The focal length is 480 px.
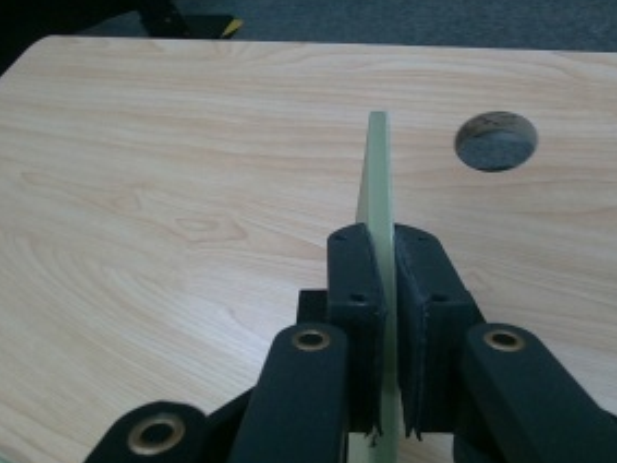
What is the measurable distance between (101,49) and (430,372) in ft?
1.777

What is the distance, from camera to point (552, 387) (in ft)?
0.191

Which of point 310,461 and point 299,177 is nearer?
point 310,461

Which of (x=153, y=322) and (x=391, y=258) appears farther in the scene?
(x=153, y=322)

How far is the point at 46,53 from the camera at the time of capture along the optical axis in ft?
1.803

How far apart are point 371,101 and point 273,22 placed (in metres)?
1.299

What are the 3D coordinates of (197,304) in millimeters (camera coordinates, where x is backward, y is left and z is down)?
(-298, 68, 45)

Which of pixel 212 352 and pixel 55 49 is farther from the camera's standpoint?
pixel 55 49

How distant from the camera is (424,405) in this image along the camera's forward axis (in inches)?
3.10

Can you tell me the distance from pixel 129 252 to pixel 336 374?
0.305 m

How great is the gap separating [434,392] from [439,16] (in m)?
1.379

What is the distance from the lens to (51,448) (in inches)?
10.93

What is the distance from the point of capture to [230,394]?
0.847 feet

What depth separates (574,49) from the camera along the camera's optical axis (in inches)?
41.35

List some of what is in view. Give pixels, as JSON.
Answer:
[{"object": "thin pale-green plate", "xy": [376, 177]}]

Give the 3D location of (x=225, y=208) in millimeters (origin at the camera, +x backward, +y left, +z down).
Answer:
(-333, 57, -16)

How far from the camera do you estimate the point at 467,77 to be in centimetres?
32.4

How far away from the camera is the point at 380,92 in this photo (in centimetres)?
34.4
